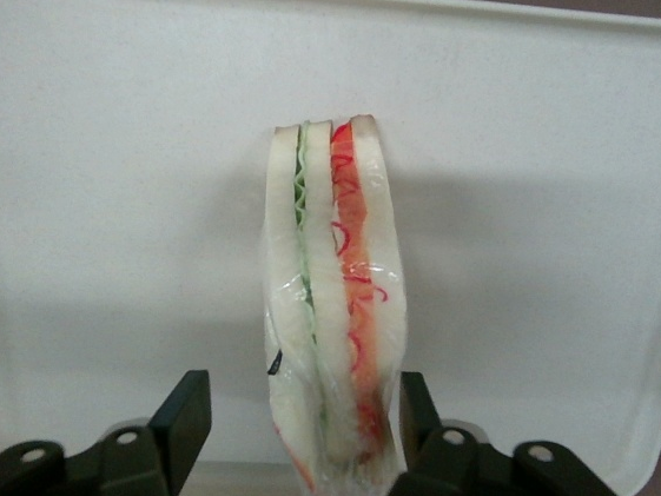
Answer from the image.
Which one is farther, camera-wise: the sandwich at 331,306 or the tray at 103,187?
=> The tray.
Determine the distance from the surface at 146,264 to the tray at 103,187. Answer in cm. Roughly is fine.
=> 4 centimeters.
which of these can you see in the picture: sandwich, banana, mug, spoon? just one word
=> sandwich
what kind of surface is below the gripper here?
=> a plain white plastic tray
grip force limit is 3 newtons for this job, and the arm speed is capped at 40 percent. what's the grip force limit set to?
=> 3 newtons
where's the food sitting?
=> the wrapped sandwich is in the white tray, just past the gripper's fingers.
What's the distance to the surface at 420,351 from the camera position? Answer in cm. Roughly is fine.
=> 24 centimeters.
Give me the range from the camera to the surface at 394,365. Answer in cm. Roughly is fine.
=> 14 centimeters.
